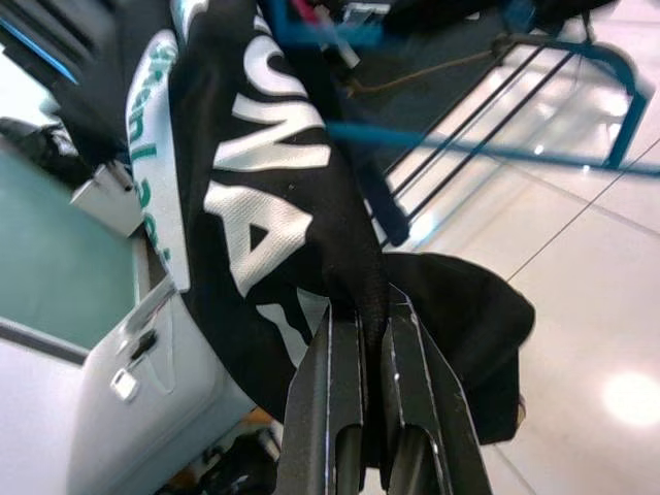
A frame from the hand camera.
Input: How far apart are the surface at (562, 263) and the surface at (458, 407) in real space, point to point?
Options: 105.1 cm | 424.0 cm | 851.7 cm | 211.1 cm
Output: 105.1 cm
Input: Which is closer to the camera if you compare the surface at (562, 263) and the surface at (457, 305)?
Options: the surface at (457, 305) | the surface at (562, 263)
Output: the surface at (457, 305)
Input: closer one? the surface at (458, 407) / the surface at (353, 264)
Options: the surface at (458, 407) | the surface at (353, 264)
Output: the surface at (458, 407)
